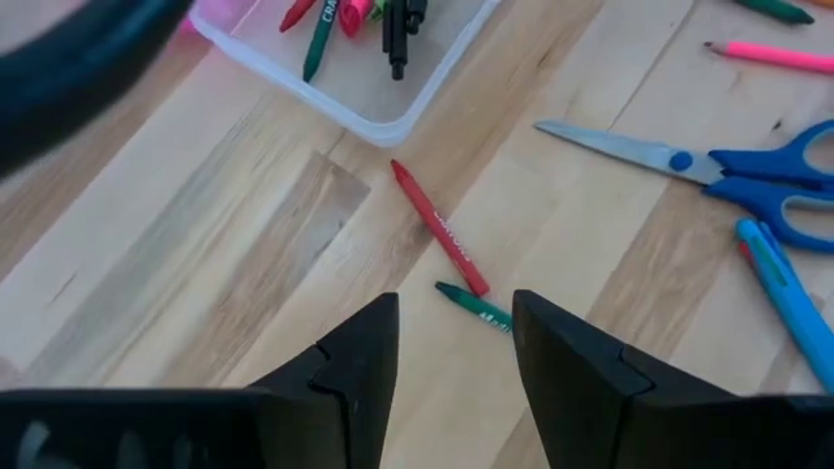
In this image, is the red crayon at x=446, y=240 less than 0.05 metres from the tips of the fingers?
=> Nope.
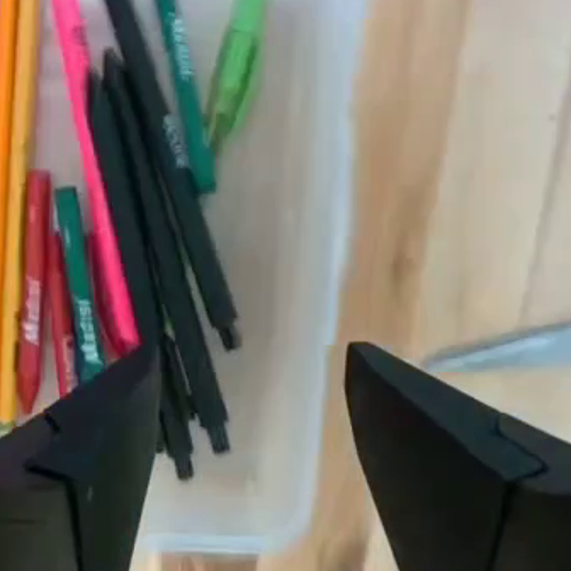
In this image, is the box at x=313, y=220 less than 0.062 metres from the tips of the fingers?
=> Nope.
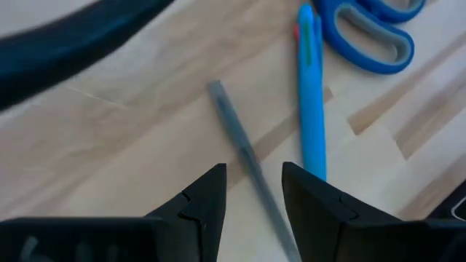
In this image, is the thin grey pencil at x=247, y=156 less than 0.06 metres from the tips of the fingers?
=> Yep.
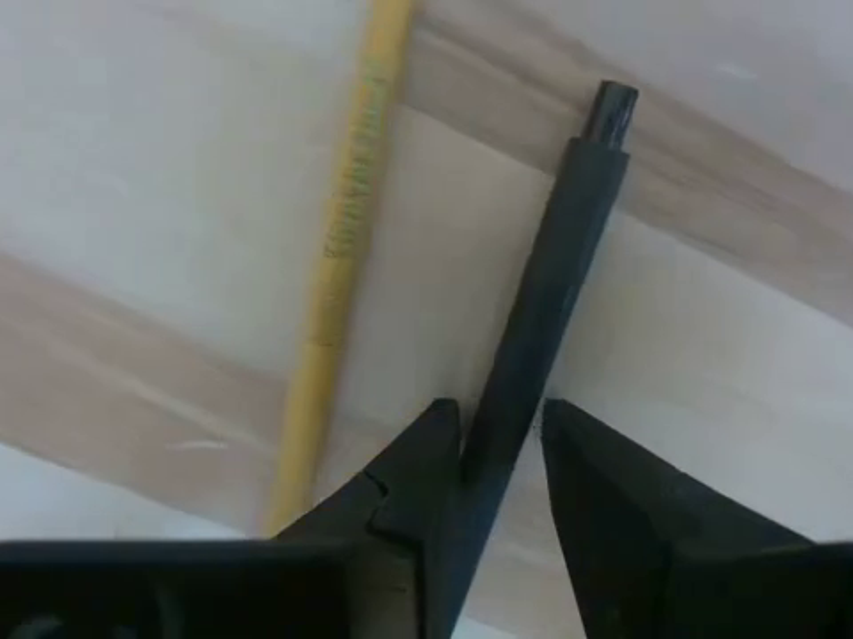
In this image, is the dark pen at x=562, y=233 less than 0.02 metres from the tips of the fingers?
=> Nope.
